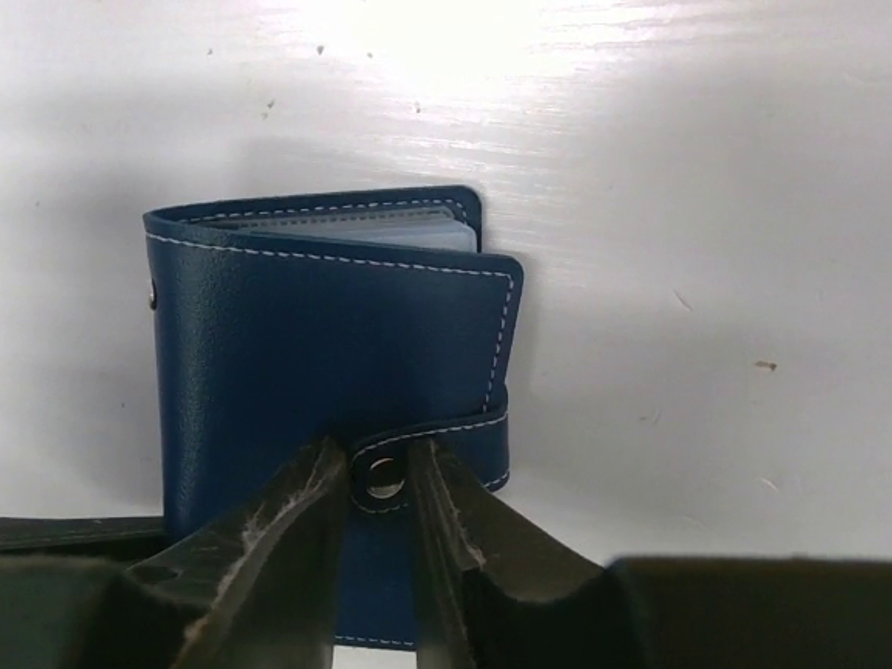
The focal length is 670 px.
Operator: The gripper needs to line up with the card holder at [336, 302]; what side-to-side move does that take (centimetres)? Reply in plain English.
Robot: Looks like 0.8 cm left.
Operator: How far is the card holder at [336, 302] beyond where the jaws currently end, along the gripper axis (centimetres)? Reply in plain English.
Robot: The card holder at [336, 302]: 1.7 cm.
